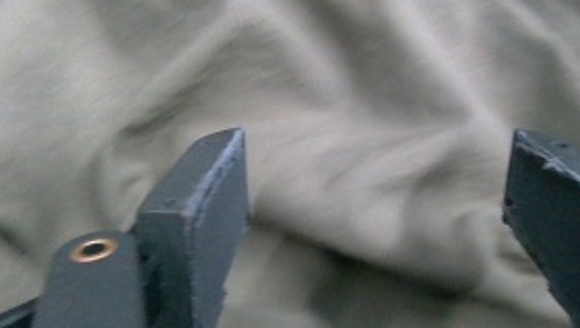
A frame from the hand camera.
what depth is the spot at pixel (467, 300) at Its depth is about 14.3 centimetres.
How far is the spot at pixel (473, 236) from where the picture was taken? 14.5 centimetres, roughly.
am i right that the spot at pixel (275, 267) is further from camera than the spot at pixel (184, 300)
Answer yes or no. yes
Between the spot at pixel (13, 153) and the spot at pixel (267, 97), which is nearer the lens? It's the spot at pixel (13, 153).
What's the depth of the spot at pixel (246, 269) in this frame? 13.5 centimetres, roughly.
